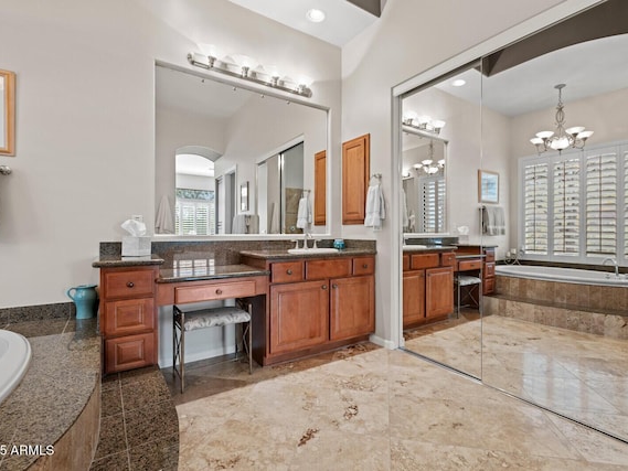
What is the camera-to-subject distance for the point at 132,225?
238cm

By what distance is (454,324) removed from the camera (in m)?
2.87

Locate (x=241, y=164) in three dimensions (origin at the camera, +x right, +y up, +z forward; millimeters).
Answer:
(-681, 667, 3111)

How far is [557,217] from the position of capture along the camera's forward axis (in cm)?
217

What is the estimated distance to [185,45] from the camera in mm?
2787

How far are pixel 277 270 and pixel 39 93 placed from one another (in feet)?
6.62

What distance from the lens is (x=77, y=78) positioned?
7.79 ft

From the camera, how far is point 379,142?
3.20 metres

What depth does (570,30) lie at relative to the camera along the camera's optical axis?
1964mm

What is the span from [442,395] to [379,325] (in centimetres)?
106

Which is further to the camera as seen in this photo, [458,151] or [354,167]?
[354,167]

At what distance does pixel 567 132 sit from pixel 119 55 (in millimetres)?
3241

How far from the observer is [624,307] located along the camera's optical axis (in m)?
1.83

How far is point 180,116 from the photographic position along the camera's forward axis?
282 centimetres

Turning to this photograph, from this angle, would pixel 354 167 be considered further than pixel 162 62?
Yes

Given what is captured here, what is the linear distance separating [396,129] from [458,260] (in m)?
1.36

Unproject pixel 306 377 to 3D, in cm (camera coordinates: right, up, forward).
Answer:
(-5, -109, 251)

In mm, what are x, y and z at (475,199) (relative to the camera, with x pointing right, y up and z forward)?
(1351, 304, 2655)

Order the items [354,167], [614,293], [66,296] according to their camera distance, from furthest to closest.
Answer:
[354,167], [66,296], [614,293]

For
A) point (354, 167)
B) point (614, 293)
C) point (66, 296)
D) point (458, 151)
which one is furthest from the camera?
point (354, 167)

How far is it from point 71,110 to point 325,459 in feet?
8.99

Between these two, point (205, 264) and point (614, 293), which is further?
point (205, 264)

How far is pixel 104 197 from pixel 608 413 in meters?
3.57
